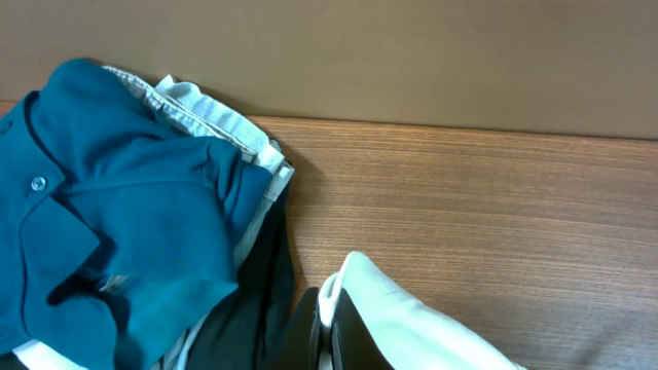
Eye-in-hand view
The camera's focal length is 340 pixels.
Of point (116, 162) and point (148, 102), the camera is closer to point (116, 162).
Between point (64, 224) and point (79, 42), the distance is 16.3 centimeters.
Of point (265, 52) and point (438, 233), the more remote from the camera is point (438, 233).
